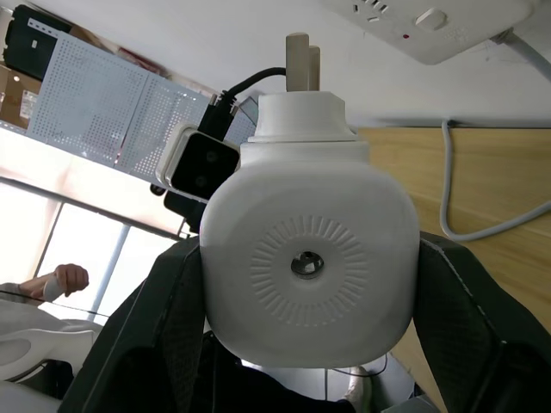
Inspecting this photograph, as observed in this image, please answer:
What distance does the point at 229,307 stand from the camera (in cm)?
8.9

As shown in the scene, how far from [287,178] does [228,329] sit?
0.143 ft

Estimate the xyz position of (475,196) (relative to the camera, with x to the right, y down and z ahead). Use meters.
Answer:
(0.227, -0.016, 0.376)

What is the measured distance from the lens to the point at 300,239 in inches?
3.32

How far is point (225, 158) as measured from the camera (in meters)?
0.245

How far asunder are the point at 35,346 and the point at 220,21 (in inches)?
18.98

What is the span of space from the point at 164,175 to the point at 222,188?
16.3cm

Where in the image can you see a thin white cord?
(447, 185)

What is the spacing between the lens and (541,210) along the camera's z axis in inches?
11.89

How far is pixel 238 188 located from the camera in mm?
83

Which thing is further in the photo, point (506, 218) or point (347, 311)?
point (506, 218)

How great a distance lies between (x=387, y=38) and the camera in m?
0.233

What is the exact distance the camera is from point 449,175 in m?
0.421

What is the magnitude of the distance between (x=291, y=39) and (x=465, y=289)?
8.1cm

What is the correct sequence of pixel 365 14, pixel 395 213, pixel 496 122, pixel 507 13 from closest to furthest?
1. pixel 395 213
2. pixel 507 13
3. pixel 365 14
4. pixel 496 122

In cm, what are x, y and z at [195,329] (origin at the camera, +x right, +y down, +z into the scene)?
(-2.0, 2.9, 8.3)

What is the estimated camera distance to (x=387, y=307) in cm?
8.7

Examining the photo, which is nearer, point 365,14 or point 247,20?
point 365,14
